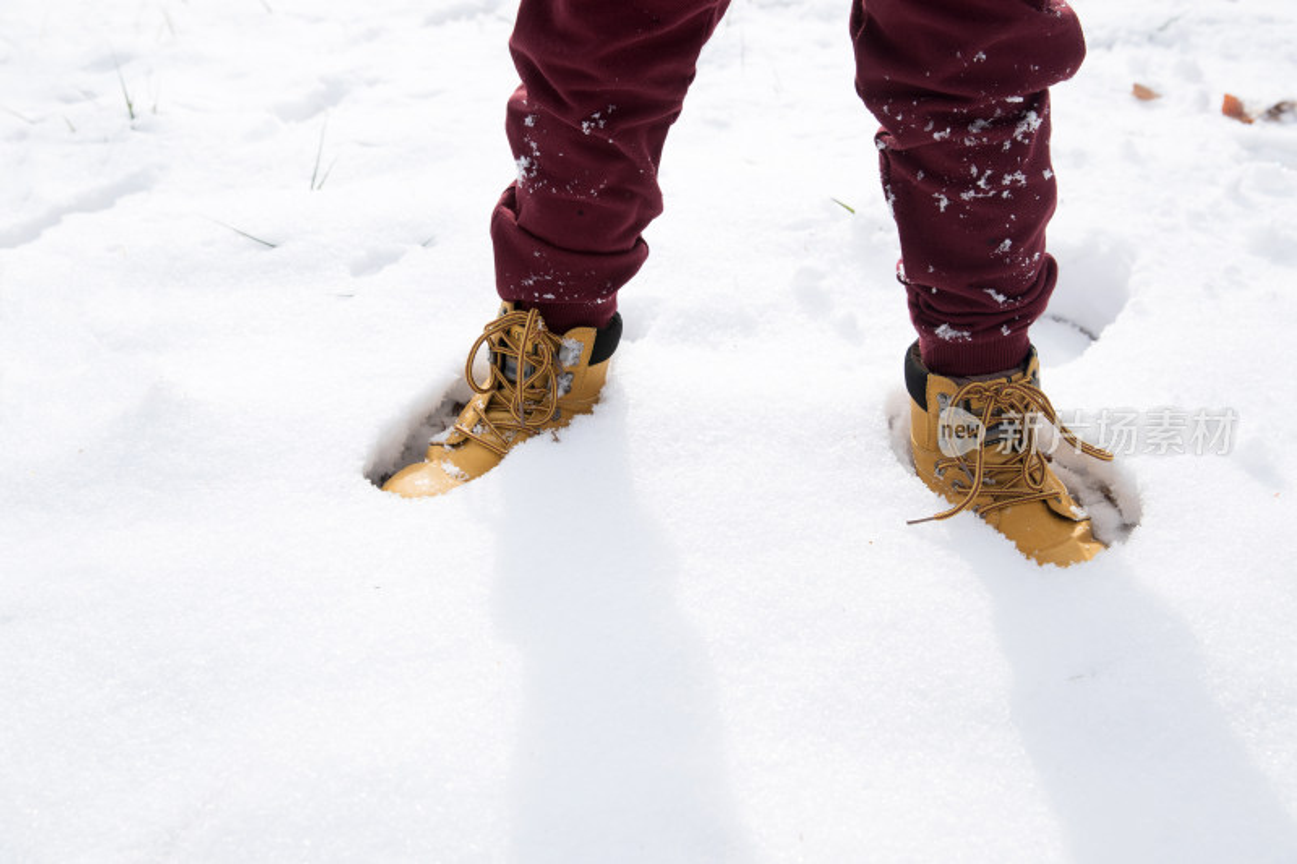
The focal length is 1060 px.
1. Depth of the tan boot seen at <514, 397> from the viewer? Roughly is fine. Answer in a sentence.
I'd estimate 947 mm.
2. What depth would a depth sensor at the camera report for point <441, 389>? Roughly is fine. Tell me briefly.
Looks like 1022 mm.
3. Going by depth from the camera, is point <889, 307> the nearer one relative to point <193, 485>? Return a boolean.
false
